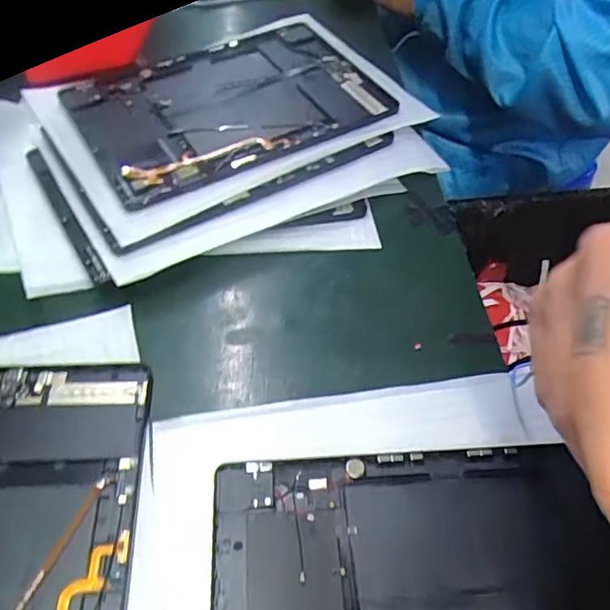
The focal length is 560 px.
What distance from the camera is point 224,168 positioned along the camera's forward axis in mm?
400

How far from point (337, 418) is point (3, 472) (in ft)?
0.581

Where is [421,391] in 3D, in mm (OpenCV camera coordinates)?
(69, 52, 329)

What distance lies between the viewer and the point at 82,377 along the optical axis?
32.2 cm

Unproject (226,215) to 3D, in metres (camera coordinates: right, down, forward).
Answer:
(-0.055, -0.062, 0.386)

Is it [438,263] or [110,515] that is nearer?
[110,515]

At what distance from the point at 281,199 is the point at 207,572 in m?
0.247

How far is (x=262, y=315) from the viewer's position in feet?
1.180

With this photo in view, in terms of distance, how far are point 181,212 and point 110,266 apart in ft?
0.195

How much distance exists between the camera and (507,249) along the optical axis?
2.351 ft

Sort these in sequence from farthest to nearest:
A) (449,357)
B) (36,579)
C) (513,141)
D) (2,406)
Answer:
1. (513,141)
2. (449,357)
3. (2,406)
4. (36,579)

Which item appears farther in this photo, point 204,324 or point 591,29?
point 591,29

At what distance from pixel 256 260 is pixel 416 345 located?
0.122 meters

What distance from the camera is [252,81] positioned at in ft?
1.516

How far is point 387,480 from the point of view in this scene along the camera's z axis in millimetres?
296

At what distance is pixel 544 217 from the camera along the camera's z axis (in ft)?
2.249

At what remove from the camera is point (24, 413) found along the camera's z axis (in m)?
0.308

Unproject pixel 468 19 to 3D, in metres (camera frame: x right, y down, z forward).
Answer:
(0.180, -0.314, 0.610)

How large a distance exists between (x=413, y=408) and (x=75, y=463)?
7.40 inches

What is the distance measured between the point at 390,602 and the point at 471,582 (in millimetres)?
41

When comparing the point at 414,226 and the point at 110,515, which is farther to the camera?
the point at 414,226

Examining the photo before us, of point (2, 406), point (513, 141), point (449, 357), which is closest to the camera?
point (2, 406)

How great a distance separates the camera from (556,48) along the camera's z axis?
1.737ft
